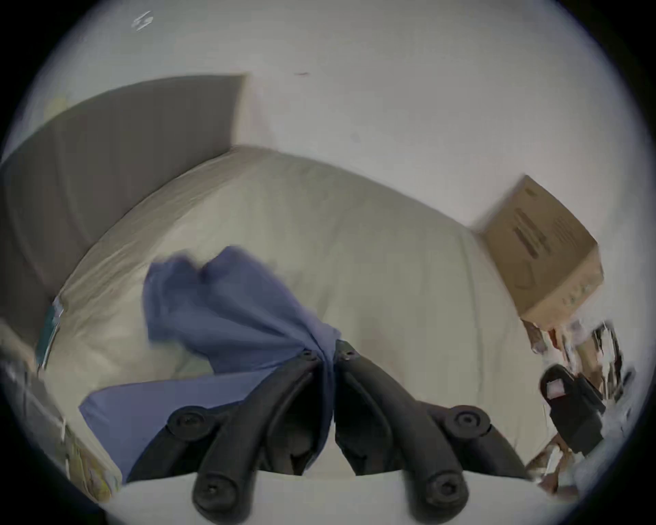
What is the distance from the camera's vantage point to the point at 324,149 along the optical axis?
2.665 feet

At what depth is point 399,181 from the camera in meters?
0.862

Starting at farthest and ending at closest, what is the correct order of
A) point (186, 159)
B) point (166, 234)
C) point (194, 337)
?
point (186, 159), point (166, 234), point (194, 337)

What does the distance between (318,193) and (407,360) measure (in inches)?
21.32

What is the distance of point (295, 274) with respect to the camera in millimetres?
379

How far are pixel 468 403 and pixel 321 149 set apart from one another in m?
1.048

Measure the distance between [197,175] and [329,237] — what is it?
50.6cm

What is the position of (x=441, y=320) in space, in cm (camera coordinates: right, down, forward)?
(27.3, 13.8, 40.5)

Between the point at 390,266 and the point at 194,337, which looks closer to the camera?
the point at 194,337

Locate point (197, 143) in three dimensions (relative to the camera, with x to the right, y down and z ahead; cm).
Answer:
(-48.8, -44.9, 52.7)

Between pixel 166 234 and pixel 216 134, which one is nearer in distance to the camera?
pixel 166 234

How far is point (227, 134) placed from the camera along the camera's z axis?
2.229 ft

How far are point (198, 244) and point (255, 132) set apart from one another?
0.743 meters

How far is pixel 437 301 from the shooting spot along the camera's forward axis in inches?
17.53

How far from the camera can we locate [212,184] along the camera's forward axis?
0.504m

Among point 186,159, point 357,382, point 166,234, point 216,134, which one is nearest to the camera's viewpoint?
point 357,382

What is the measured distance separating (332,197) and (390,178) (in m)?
0.418

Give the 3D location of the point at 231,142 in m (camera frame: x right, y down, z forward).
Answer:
(-0.465, -0.580, 0.742)

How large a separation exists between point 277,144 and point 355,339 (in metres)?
0.913

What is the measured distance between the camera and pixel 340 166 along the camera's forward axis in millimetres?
862

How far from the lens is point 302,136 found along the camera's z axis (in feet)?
2.559

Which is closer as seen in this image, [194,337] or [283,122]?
[194,337]

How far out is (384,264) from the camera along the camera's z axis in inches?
18.76
